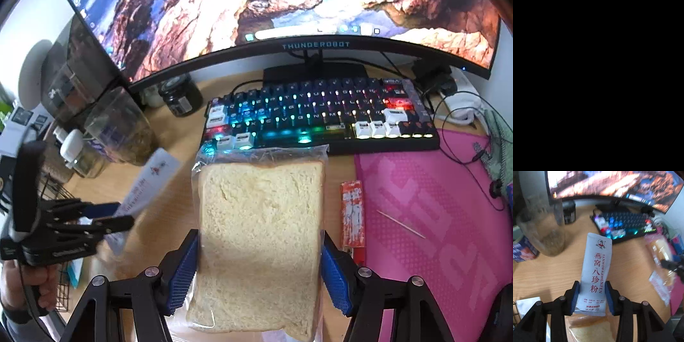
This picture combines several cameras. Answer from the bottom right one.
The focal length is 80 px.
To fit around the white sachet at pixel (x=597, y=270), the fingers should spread 40 mm.
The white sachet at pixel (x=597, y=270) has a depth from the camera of 122 mm.
